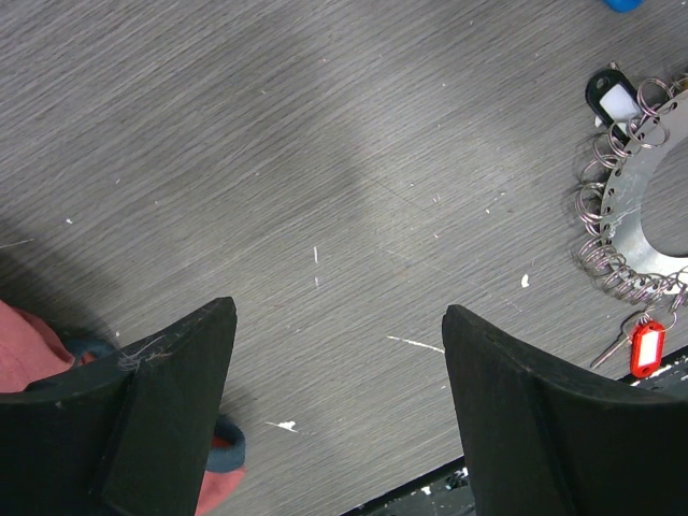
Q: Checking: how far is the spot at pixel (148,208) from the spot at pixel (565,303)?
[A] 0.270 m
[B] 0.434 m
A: A
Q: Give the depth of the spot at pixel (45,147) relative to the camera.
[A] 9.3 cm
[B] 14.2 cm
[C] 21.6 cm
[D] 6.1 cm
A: C
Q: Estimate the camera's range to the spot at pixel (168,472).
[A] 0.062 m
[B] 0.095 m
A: B
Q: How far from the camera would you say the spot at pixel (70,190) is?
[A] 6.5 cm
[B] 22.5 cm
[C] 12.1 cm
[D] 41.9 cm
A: B
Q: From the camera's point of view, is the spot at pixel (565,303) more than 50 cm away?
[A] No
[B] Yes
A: A
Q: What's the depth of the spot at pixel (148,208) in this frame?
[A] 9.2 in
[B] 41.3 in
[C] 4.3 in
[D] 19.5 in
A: A
